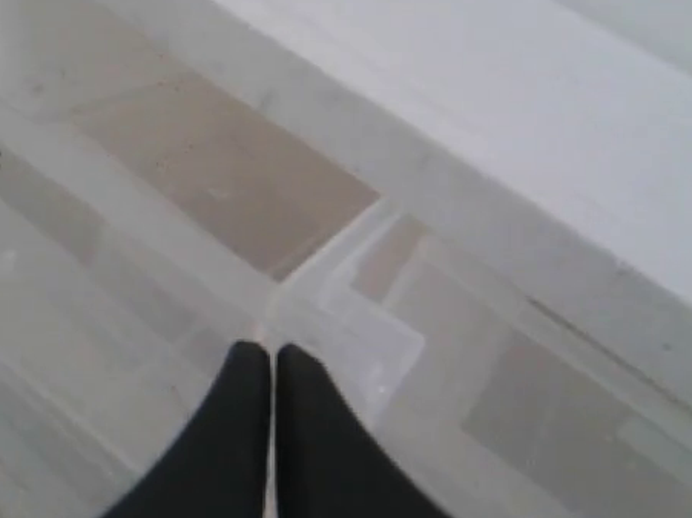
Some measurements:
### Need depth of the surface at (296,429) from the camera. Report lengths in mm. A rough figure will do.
93 millimeters

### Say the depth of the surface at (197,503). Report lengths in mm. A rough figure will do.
74 millimeters

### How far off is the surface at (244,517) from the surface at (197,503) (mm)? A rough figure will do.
5 millimeters

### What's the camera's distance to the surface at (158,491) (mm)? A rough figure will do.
76 millimeters

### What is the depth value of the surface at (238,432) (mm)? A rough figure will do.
89 millimeters

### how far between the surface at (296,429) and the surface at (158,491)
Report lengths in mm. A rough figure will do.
21 millimeters

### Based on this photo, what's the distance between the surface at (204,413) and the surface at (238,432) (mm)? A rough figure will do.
6 millimeters

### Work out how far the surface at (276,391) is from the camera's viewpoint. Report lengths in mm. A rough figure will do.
103 millimeters

